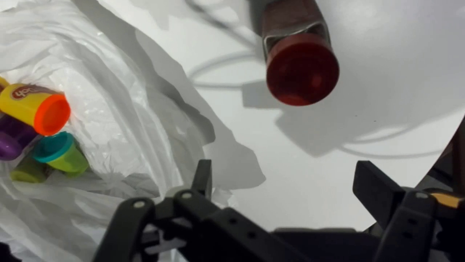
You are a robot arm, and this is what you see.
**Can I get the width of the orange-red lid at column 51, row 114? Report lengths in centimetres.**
4.7 centimetres

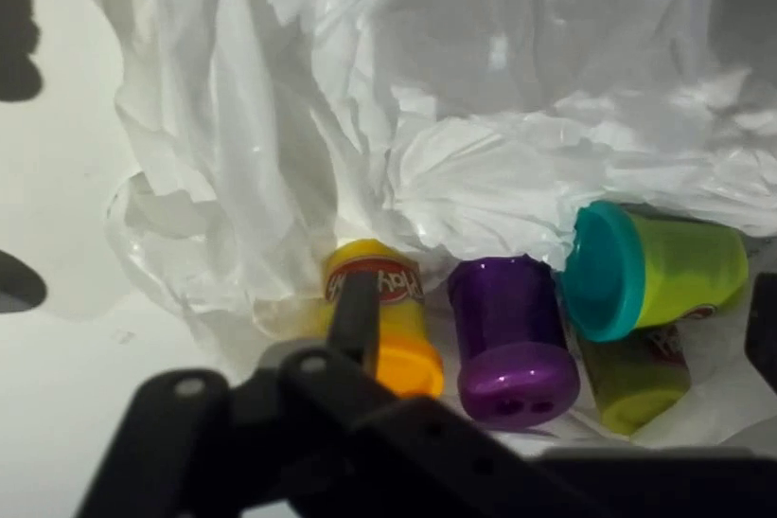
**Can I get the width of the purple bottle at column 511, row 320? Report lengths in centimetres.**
4.1 centimetres

